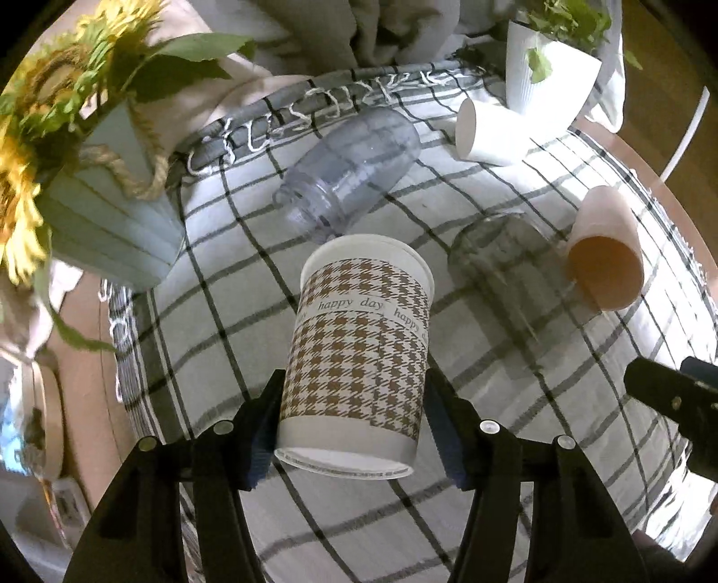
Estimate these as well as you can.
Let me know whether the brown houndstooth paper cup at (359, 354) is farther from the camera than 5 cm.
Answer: Yes.
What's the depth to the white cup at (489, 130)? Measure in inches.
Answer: 7.7 in.
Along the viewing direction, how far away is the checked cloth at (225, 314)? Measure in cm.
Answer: 20.1 cm.
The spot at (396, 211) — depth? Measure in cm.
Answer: 22.4 cm.
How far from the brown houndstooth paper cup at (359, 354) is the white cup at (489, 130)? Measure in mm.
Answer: 238 mm.
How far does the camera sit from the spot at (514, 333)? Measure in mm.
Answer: 172 mm.
